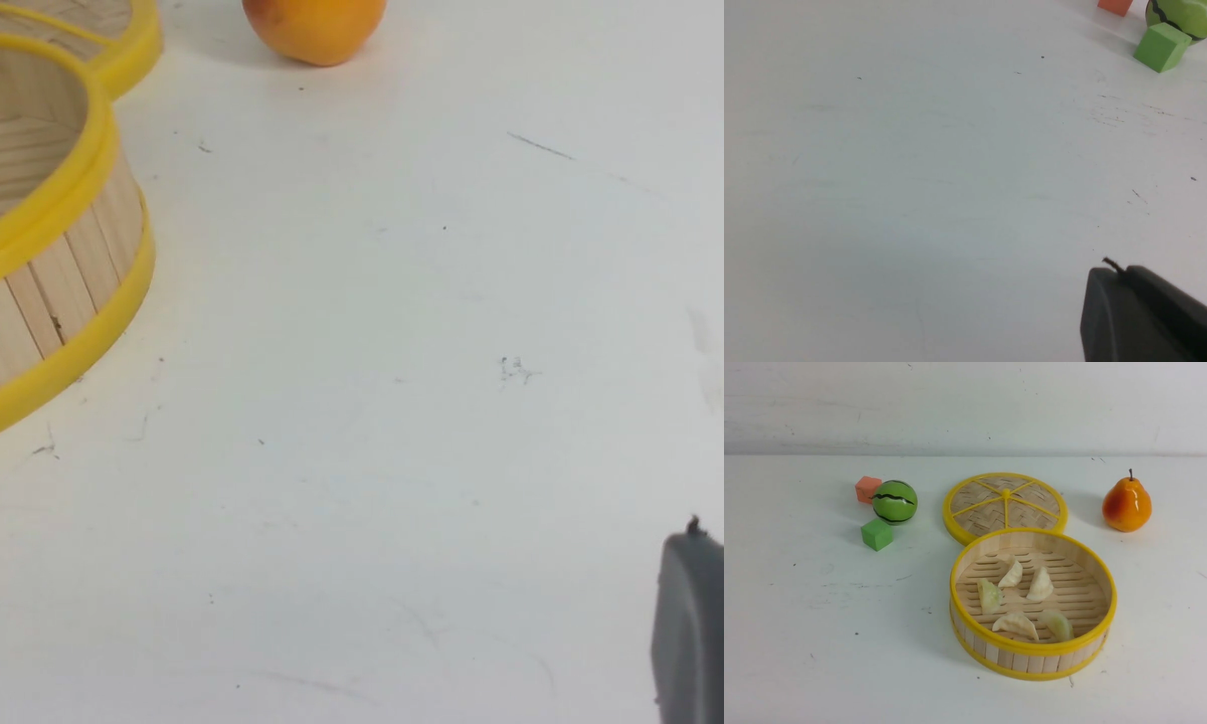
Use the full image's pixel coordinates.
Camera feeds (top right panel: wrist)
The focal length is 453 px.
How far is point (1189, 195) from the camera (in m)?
0.329
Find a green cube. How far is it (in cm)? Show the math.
Pixel: (1161, 47)
Edges: (1143, 36), (1181, 59)
Span in pixels = √((1181 − 1143)² + (59 − 36)²) = 44 px
Actual span ≈ 4.6 cm
Depth = focal length × actual span / span in pixels = 453 × 4.6 / 44 = 47.4 cm
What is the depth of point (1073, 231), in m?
0.280
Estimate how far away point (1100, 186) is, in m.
0.316
